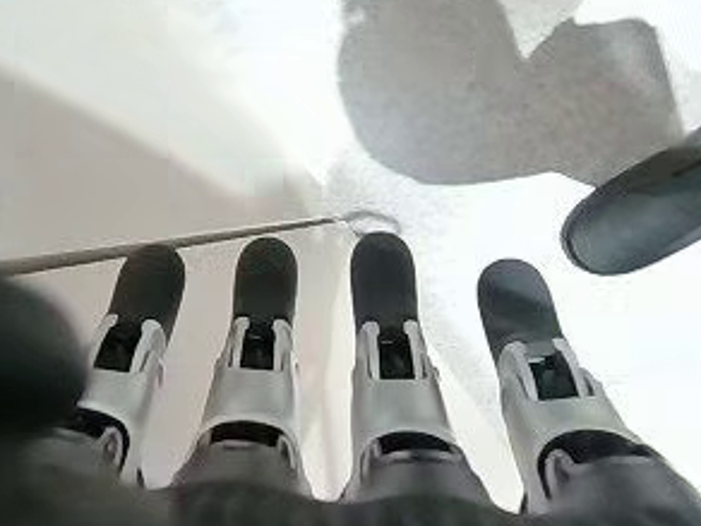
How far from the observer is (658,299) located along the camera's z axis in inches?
21.18

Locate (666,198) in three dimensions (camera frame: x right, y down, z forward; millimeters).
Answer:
(202, -42, 492)

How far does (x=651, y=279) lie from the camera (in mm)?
538

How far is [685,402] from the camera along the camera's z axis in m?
0.542

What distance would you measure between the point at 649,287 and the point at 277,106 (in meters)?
0.304

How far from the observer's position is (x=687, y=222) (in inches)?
19.33

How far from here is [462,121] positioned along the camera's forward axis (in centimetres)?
54.3

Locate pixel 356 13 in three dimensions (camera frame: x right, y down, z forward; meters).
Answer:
(0.003, -0.188, 0.543)

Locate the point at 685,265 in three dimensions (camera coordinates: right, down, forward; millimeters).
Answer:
(232, 2, 533)

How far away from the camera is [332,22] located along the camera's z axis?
546 mm

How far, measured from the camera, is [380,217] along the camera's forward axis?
56.0cm

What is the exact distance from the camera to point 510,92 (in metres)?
0.536

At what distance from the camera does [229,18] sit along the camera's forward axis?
55.5 centimetres
